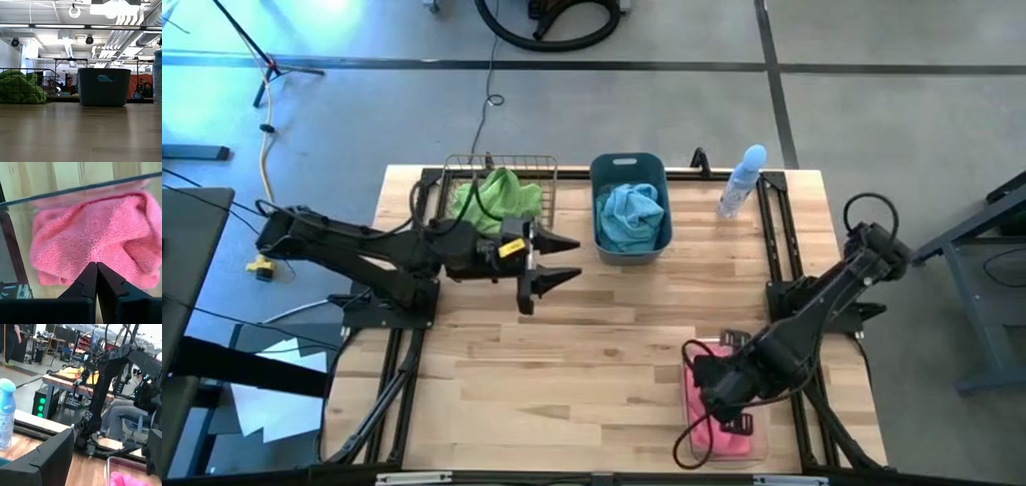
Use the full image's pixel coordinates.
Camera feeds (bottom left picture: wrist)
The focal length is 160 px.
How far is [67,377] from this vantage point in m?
1.864

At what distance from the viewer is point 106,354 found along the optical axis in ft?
1.750

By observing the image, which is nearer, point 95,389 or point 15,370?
point 95,389

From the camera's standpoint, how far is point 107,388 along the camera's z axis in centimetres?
57.8

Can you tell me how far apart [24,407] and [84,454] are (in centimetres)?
238.8

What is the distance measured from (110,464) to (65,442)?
0.507m

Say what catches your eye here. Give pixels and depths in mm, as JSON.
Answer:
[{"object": "table", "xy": [88, 469], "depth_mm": 596}]

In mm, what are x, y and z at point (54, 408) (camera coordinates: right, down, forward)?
(-375, 55, 2384)

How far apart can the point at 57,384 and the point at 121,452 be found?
1.206 meters

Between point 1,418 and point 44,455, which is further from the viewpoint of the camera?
point 1,418

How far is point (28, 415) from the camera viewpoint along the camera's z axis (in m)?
0.864

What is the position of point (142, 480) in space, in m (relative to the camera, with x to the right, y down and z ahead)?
(0.238, 0.296, 0.583)

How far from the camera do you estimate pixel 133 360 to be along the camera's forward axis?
1.516ft

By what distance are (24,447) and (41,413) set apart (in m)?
1.746

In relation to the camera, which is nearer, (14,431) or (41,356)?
(14,431)

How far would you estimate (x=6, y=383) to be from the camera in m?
0.531

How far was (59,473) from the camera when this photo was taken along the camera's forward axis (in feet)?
0.253

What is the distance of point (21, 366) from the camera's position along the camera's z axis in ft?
17.429
